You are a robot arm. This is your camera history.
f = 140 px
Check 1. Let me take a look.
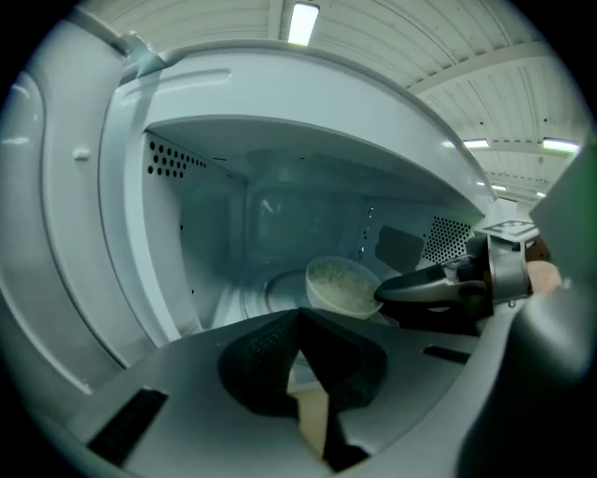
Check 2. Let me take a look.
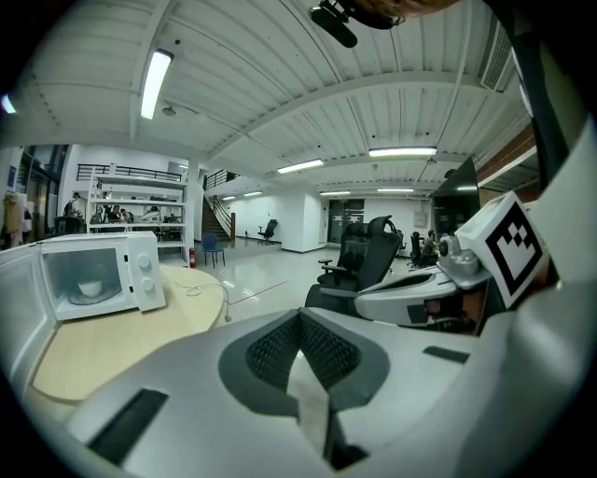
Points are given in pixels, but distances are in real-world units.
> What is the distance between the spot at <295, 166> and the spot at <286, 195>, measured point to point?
Close to 2.371 metres.
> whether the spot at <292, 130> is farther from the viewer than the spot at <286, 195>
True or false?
false
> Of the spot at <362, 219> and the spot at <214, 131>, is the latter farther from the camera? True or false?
false
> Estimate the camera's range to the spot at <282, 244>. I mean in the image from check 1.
The spot at <282, 244> sits about 0.334 metres away.
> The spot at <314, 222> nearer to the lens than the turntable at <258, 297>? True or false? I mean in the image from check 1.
false
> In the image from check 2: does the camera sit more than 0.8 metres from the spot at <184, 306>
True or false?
false
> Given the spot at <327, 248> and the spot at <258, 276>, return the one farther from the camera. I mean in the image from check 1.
Looks like the spot at <327, 248>.
